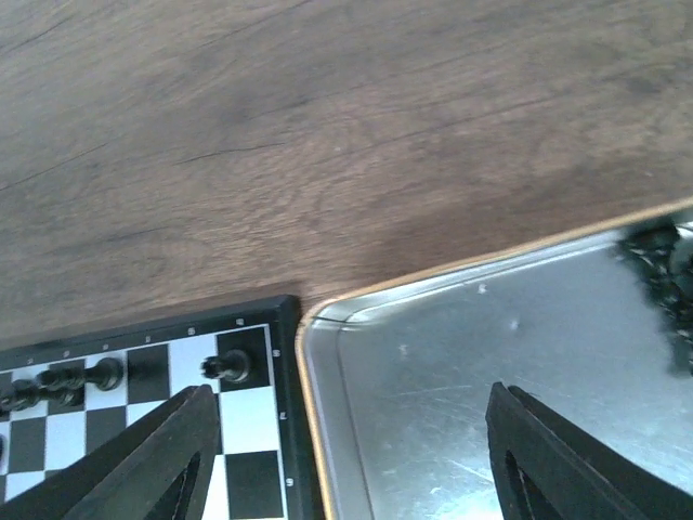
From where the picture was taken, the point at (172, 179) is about 29.0cm away.
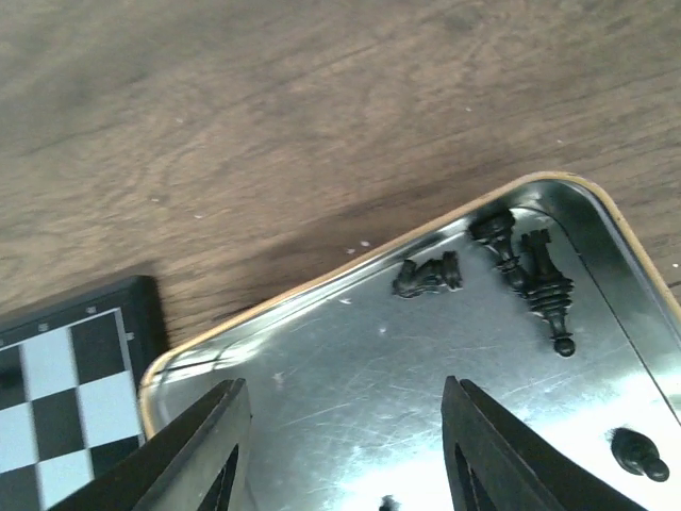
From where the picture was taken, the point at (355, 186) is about 20.9cm away.
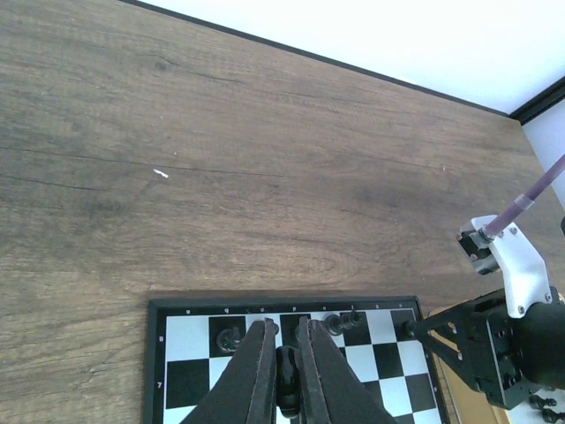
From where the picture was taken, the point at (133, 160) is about 33.2cm away.
